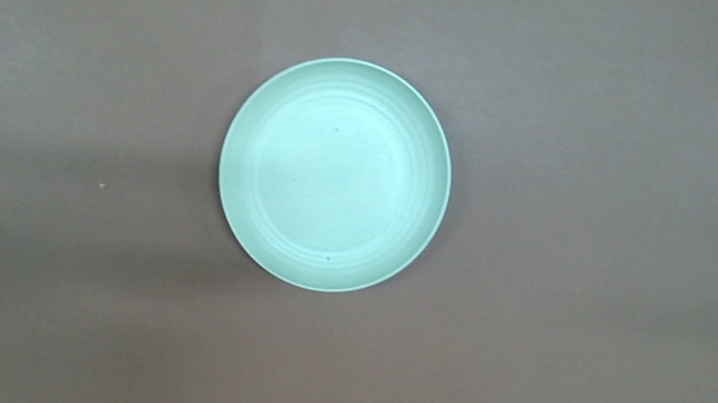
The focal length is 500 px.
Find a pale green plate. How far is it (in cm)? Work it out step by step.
Position in the image: (336, 160)
Endpoints: (335, 58), (335, 290)
Apparent size = 290 - 58 = 232 px
True size ≈ 22.7 cm
Distance = focal length × true size / apparent size = 500 × 22.7 / 232 = 48.9 cm
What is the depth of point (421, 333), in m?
0.559
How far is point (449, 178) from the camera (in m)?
0.490
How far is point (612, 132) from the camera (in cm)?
49.5
